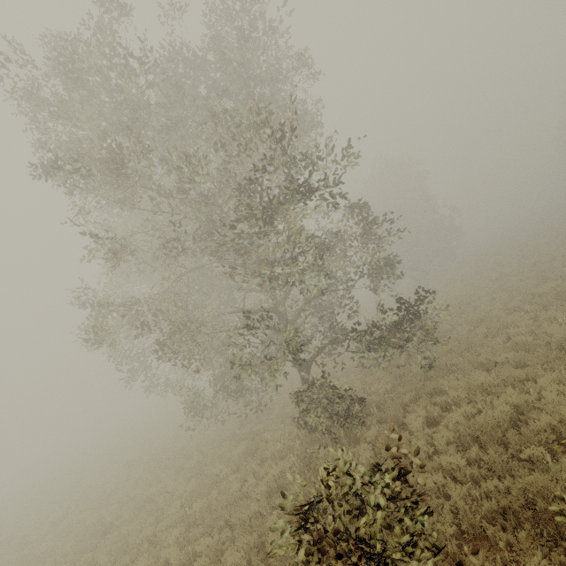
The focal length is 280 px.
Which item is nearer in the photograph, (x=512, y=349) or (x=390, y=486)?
(x=390, y=486)

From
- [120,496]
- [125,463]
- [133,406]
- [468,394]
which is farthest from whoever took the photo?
[133,406]

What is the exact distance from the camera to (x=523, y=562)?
4.21 metres

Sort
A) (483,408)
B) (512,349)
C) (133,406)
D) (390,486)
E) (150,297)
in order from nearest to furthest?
(390,486) < (483,408) < (512,349) < (150,297) < (133,406)

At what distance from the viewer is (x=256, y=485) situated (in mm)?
9906

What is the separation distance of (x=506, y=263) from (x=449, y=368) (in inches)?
677

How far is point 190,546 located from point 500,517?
307 inches

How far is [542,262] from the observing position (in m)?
19.8

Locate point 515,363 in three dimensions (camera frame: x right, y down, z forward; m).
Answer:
(7.75, 2.67, 9.45)

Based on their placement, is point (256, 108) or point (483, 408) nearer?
point (256, 108)

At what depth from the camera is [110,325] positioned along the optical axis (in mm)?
11883

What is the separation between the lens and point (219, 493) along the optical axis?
1061cm

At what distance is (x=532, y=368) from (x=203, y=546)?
10583 millimetres

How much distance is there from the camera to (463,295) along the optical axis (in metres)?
19.8

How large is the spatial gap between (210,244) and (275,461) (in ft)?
28.2

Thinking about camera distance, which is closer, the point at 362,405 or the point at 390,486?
the point at 390,486

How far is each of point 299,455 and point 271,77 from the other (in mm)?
14301

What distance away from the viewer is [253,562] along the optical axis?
671cm

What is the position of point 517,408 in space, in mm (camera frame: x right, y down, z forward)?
(6213, 3311, 7488)

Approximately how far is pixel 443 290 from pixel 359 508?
25445 millimetres

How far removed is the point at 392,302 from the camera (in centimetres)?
3281

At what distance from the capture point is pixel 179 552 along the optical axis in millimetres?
8195
